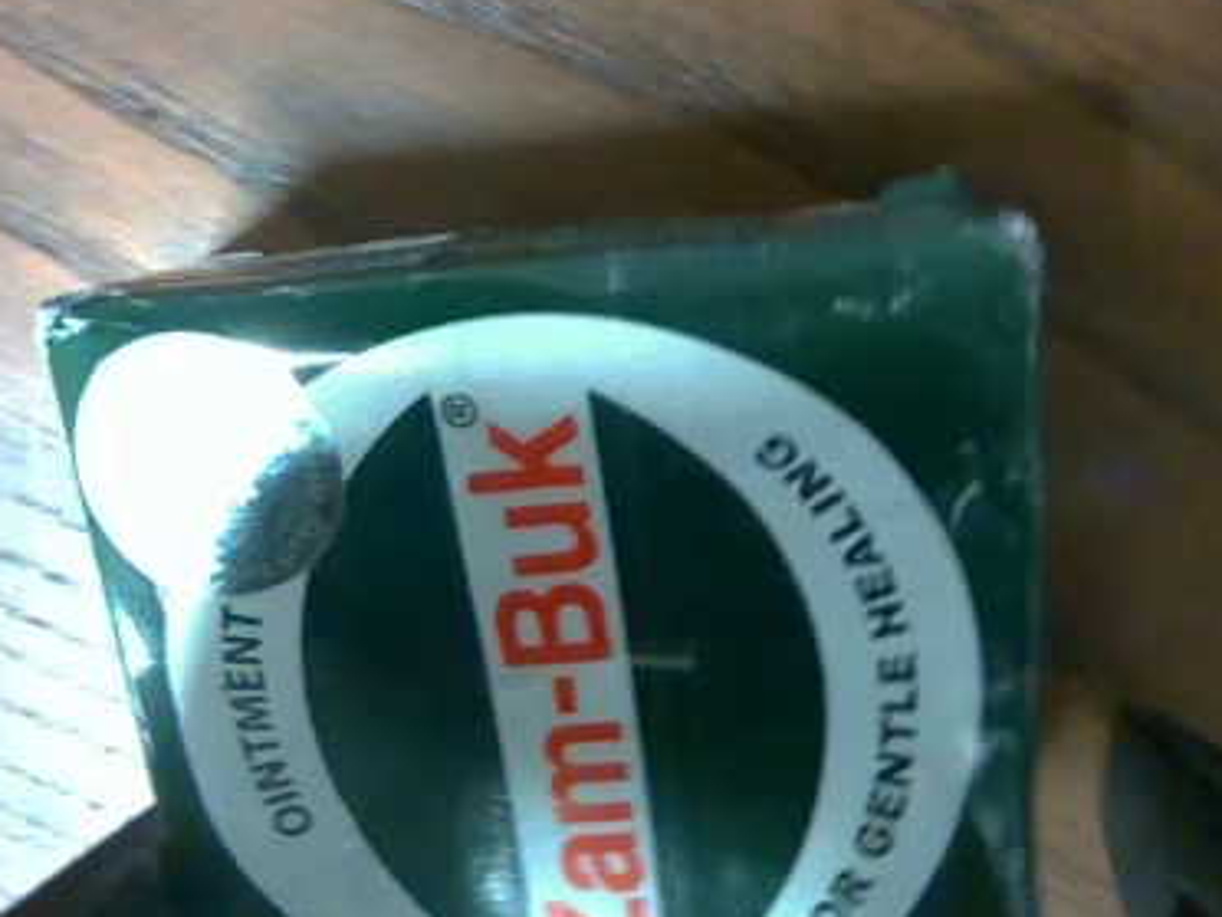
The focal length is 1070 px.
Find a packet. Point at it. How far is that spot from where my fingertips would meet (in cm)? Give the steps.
Where the fingertips would meet: at (645, 827), depth ≈ 9.5 cm
Packet: at (560, 494), depth ≈ 6.5 cm
Ahead = object depth - fingertip depth = 6.5 - 9.5 = -3.0 cm
Right of the fingertips ≈ -0.5 cm
Down from the fingertips ≈ -3.1 cm
Straight-line distance = √(ahead² + right² + down²) = √((-3.0)² + (-0.5)² + (-3.1)²) = 4.3 cm
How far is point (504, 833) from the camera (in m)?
0.071
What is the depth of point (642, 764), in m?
0.069
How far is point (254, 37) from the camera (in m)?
0.084
